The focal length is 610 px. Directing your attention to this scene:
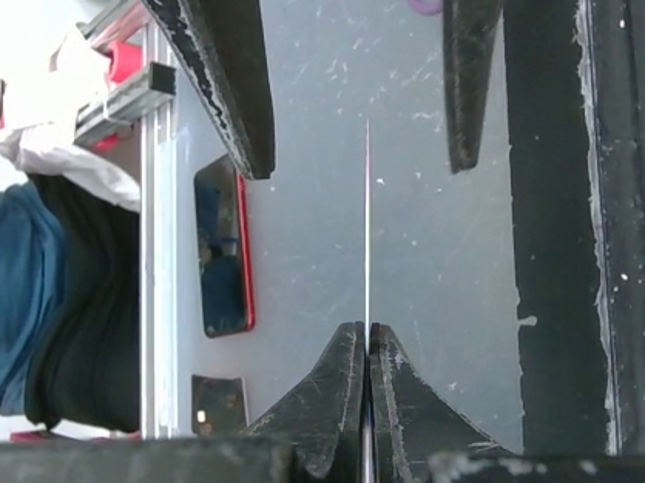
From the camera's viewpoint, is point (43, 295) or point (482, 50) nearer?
point (482, 50)

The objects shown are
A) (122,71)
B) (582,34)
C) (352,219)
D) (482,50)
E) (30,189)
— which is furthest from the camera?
(30,189)

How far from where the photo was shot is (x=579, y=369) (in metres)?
0.288

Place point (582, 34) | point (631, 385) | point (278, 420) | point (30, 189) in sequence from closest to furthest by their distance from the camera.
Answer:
1. point (278, 420)
2. point (631, 385)
3. point (582, 34)
4. point (30, 189)

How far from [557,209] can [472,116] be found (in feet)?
0.685

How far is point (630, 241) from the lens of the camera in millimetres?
276

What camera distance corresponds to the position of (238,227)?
0.529 m

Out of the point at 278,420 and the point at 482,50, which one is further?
the point at 482,50

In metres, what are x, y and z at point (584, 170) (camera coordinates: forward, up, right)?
(0.293, 0.035, 0.130)

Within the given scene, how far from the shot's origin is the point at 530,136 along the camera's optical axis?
1.044 ft

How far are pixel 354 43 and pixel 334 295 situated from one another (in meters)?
0.179

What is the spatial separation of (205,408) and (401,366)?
476 mm

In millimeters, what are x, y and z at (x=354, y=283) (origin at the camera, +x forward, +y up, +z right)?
(419, -29, 22)

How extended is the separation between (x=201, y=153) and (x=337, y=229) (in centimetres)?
21.8

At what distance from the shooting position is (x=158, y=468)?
3.3cm

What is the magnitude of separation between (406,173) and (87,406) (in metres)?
0.733

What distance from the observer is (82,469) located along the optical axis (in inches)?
1.32

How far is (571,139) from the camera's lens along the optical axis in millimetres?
299

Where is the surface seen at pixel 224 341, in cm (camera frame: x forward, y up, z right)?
(54.4, -8.9, -8.6)

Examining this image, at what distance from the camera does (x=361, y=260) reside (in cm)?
41.5

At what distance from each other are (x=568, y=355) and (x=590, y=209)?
0.242 ft

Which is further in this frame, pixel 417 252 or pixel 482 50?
pixel 417 252

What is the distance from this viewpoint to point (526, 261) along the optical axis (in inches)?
12.39
